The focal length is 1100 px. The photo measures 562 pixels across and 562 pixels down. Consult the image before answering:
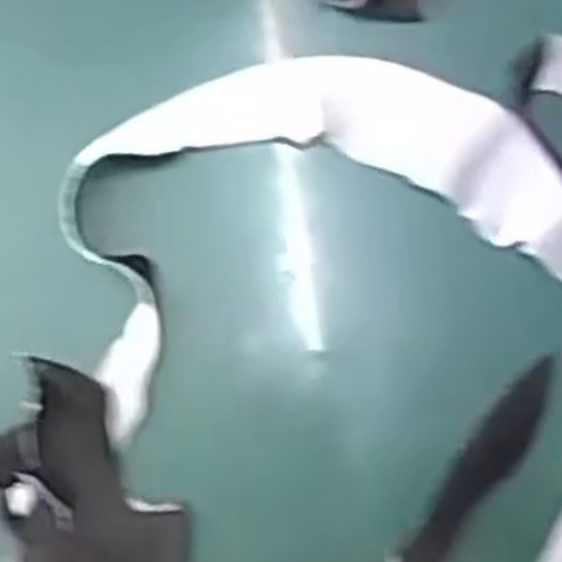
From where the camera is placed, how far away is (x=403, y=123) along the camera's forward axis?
36.8cm

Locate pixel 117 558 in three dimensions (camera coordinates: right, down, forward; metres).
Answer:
(-0.049, 0.083, 0.339)

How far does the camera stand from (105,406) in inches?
13.70

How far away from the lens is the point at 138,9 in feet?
1.261

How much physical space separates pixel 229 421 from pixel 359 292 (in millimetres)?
59

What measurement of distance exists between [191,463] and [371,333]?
0.231ft

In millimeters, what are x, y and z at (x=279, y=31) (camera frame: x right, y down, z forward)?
(0, -88, 381)

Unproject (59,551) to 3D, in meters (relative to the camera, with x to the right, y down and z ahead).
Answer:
(-0.066, 0.081, 0.335)

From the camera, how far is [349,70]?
0.373 m

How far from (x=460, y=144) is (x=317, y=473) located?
4.63 inches

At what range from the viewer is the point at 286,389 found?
0.354m

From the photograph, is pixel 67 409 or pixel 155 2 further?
pixel 155 2

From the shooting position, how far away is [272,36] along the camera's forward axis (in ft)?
1.253

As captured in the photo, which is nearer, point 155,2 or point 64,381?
point 64,381

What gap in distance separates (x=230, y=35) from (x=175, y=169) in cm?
5.7

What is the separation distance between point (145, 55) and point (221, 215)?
2.65 inches

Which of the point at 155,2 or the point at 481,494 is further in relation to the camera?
the point at 155,2

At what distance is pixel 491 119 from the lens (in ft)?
1.205

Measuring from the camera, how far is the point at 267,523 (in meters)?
0.347

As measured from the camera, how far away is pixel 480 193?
364 millimetres

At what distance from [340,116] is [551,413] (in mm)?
118
